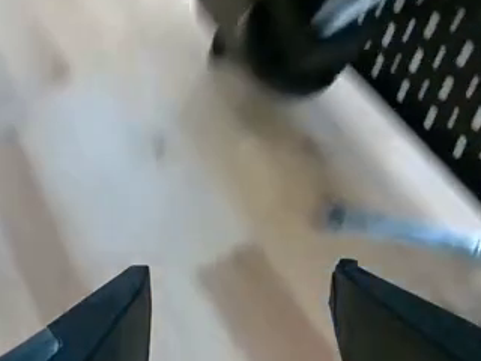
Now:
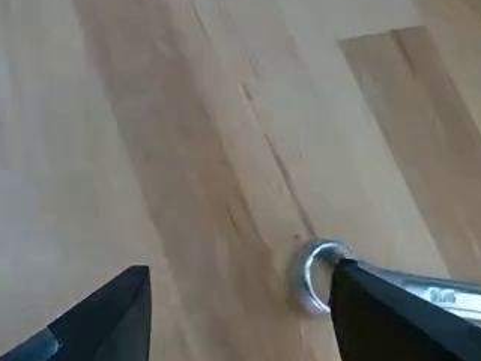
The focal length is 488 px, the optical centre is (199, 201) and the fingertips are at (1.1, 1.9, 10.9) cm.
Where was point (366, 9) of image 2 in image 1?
[205, 236]
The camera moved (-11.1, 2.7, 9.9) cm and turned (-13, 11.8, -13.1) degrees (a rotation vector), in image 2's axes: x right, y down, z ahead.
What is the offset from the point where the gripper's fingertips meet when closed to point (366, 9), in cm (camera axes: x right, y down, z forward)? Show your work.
In image 1: (205, 236)
Lens distortion: small
Without the rotation = (205, 236) rotated by (13, -11.8, 13.1) degrees = (108, 113)
Parallax in x = 108 − 366 = -258 px
Pixels from centre = 108 − 199 = -91 px
Depth = (focal length × move right − pixels from centre × move ahead) ÷ parallax = (488 × (-11.1) − (-91) × 9.9) ÷ (-258) = (-5416.8 − (-900.9)) ÷ (-258) = -4515.9 ÷ (-258) = 17.5 cm
Right of the camera = (x − centre x) × depth ÷ focal length = (366 − 199) × 17.5 ÷ 488 = 6.0 cm
Down from the camera = (y − centre y) × depth ÷ focal length = (9 − 201) × 17.5 ÷ 488 = -6.9 cm
Offset = (right, down, depth) − fingertips = (6.0, -6.9, 17.5) − (1.1, 1.9, 10.9) = (4.9, -8.8, 6.6) cm
Would closing now pinch that exact spot? no
